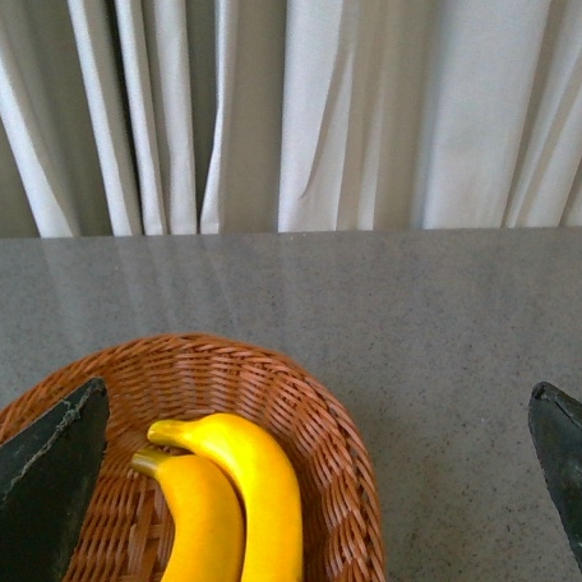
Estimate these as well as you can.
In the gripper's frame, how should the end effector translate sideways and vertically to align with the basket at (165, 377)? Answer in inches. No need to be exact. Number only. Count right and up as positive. (-4, -7)
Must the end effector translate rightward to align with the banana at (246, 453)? no
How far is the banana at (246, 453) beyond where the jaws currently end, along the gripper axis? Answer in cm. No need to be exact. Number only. 14
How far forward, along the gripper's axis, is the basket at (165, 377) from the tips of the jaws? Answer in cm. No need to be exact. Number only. 21
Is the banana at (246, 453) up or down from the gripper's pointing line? down
